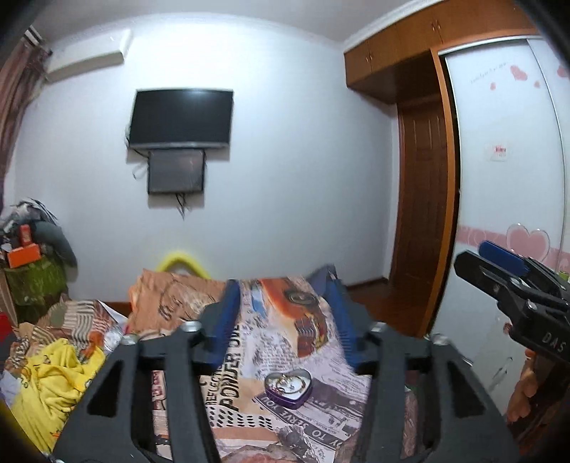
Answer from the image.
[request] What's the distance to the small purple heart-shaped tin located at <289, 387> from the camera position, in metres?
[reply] 0.369 m
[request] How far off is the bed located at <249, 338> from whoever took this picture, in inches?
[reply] 20.2 in
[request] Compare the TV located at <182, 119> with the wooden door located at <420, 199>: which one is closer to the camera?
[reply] the TV
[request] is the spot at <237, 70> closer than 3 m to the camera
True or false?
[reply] true
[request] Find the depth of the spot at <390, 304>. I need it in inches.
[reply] 73.2 in
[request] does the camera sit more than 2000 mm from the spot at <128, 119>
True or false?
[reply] false
